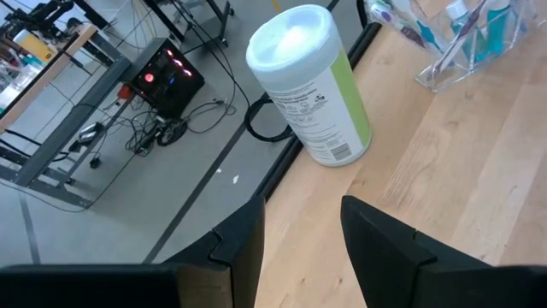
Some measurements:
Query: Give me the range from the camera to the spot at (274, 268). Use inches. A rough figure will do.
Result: Looks like 16 inches.
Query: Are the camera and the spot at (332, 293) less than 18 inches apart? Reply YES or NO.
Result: YES
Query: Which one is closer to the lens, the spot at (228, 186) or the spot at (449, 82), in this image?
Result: That's the spot at (449, 82).
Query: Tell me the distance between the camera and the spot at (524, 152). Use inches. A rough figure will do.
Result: Close to 13 inches.
